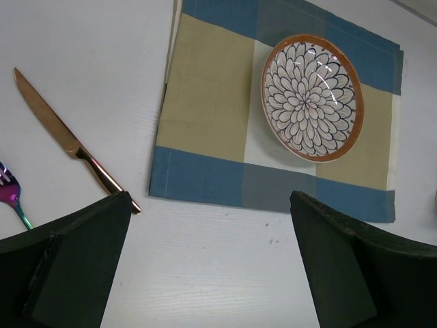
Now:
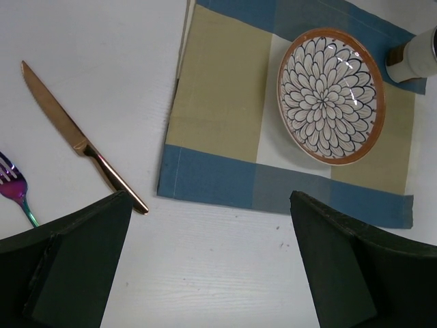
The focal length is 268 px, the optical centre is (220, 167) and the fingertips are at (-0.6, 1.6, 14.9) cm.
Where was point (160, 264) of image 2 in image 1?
[153, 263]
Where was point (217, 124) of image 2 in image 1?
[205, 126]
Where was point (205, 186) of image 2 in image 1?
[195, 185]
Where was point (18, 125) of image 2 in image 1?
[10, 130]
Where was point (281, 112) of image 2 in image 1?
[266, 113]
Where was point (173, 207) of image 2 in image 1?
[164, 207]
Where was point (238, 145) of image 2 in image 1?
[226, 146]
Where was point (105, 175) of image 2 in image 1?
[97, 177]
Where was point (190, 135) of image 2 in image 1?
[179, 137]
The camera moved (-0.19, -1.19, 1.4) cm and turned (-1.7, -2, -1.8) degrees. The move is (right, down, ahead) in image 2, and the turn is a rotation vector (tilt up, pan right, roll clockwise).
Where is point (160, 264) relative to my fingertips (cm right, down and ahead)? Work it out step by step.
In image 1: (153, 263)
Lens distortion: small
With the camera's turn undone = (153, 263) rotated by (1.7, 2, 1.8) degrees = (161, 251)
Shift in y = 251 − 264 = -13 px
Pixels from centre = 251 − 167 = 84 px
Depth = (focal length × move down − pixels from centre × move ahead) / shift = (268 × (-1.19) − 84 × 1.4) / (-13) = (-318.92 − 117.6) / (-13) = -436.52 / (-13) = 33.6 cm
Right of the camera = (x − centre x) × depth / focal length = (160 − 220) × 33.6 / 268 = -7.5 cm
Down from the camera = (y − centre y) × depth / focal length = (264 − 167) × 33.6 / 268 = 12.2 cm
Offset = (right, down, depth) − fingertips = (-7.5, 12.2, 33.6) − (-0.6, 1.6, 14.9) = (-6.9, 10.6, 18.7) cm
Between the fingers? no
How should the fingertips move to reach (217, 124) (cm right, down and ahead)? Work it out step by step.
In image 1: (205, 126)
Lens distortion: small
With the camera's turn undone = (205, 126) rotated by (1.7, 2, 1.8) degrees = (216, 118)
Shift in y = 118 − 124 = -6 px, too small to triangulate
Estimated depth ≈ 36.2 cm
Right of the camera = (x − centre x) × depth / focal length = (217 − 220) × 36.2 / 268 = -0.4 cm
Down from the camera = (y − centre y) × depth / focal length = (124 − 167) × 36.2 / 268 = -5.8 cm
Offset = (right, down, depth) − fingertips = (-0.4, -5.8, 36.2) − (-0.6, 1.6, 14.9) = (0.2, -7.4, 21.3) cm
Between the fingers? no
